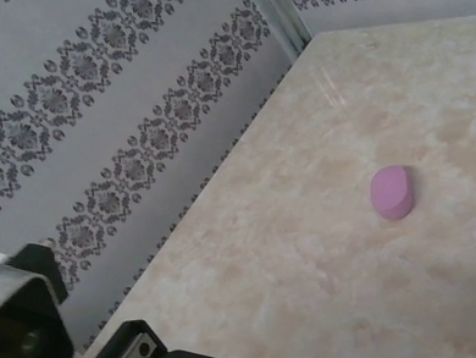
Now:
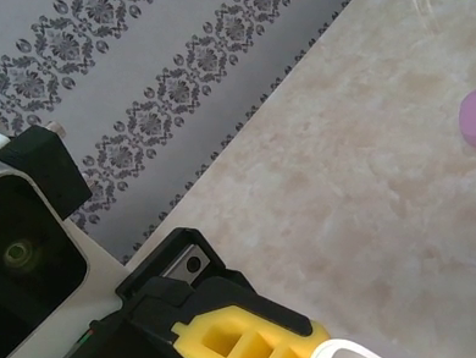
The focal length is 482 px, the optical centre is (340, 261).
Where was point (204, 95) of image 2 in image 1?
[135, 203]
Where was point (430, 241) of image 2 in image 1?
[359, 313]
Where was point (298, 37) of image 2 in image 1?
[220, 140]
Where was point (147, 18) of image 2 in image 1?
[71, 140]
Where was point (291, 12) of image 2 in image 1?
[211, 119]
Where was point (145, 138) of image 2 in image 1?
[78, 251]
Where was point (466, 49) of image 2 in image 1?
[371, 134]
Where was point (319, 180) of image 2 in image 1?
[251, 269]
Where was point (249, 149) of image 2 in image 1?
[183, 248]
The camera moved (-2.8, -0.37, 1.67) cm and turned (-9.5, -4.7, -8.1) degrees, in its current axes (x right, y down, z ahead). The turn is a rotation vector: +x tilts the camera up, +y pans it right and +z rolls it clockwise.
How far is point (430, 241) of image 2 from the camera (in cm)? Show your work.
In image 1: (359, 313)
Lens distortion: small
Without the rotation = (359, 313) rotated by (9.5, 4.7, 8.1) degrees = (397, 238)
Disparity in x = 397 - 430 = -33 px
Pixels from centre = 397 - 340 = 57 px
Depth = (focal length * move right - pixels from centre * move ahead) / disparity = (482 * (-2.8) - 57 * 1.67) / (-33) = (-1349.6 - 95.19) / (-33) = -1444.79 / (-33) = 43.8 cm
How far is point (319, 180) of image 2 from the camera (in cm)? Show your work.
In image 1: (251, 269)
Lens distortion: small
Without the rotation = (251, 269) rotated by (9.5, 4.7, 8.1) degrees = (296, 179)
Disparity in x = 296 - 319 = -23 px
Pixels from centre = 296 - 340 = -44 px
Depth = (focal length * move right - pixels from centre * move ahead) / disparity = (482 * (-2.8) - (-44) * 1.67) / (-23) = (-1349.6 - (-73.48)) / (-23) = -1276.12 / (-23) = 55.5 cm
